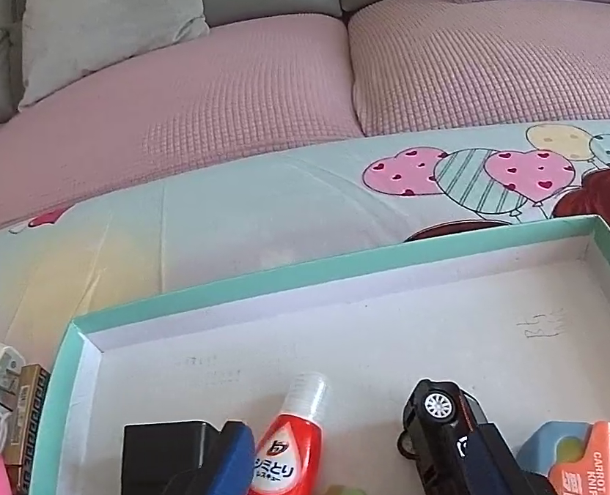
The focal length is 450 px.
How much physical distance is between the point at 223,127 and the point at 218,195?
140 millimetres

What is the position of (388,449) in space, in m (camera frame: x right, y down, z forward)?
(0.034, 0.082, 0.169)

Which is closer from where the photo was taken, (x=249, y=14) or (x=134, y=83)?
(x=134, y=83)

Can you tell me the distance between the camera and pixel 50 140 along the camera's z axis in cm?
55.5

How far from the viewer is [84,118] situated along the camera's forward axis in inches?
22.32

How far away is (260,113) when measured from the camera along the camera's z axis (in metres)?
0.453

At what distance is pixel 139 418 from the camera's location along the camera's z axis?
0.207 m

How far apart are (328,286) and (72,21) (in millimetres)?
789

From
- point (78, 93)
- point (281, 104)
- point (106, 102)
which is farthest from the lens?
point (78, 93)

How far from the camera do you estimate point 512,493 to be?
70 mm

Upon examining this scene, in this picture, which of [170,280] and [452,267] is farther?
[170,280]

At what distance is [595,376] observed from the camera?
0.166 meters

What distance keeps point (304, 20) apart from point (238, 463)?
80.5 centimetres

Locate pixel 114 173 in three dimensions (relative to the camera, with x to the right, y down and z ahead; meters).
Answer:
(-0.198, -0.081, 0.436)

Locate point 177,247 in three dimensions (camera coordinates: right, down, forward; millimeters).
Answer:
(-86, -2, 297)

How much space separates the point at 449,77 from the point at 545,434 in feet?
1.246

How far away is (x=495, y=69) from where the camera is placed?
0.415 meters

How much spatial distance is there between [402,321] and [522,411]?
0.072m

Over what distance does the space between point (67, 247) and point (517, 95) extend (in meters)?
0.427

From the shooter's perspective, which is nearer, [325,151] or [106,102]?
[325,151]

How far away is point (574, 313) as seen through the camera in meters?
0.191

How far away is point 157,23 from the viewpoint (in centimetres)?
70.2

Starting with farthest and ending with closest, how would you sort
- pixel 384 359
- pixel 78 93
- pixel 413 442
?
pixel 78 93
pixel 384 359
pixel 413 442
